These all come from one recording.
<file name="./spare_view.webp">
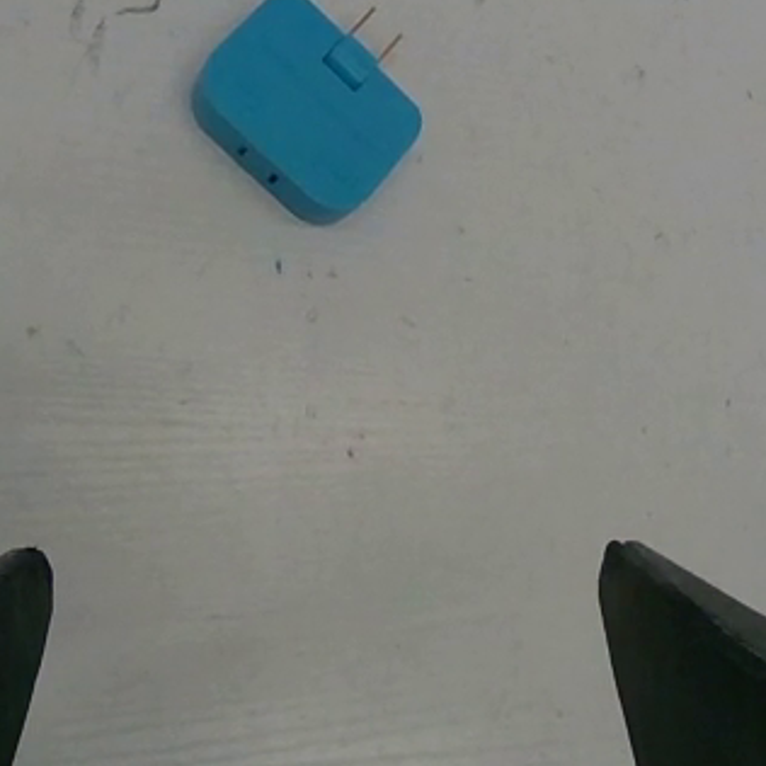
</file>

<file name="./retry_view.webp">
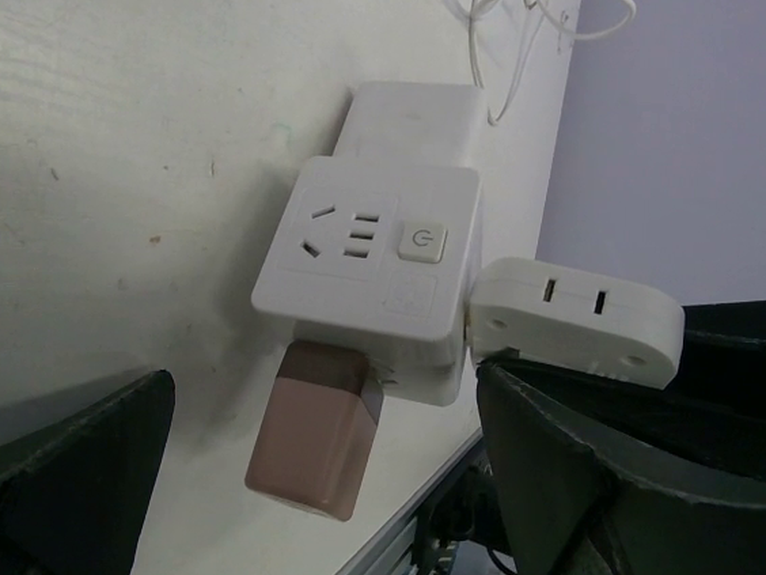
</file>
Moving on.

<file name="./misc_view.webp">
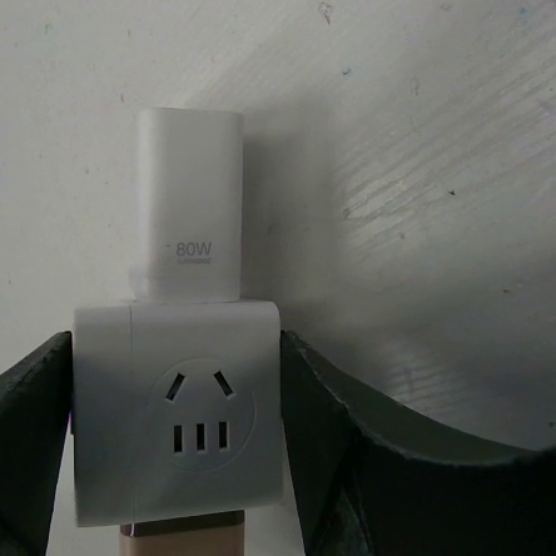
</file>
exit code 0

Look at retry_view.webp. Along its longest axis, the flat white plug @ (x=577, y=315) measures 5.4 centimeters.
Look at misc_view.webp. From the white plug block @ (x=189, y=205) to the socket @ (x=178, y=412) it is 5.7 centimeters.
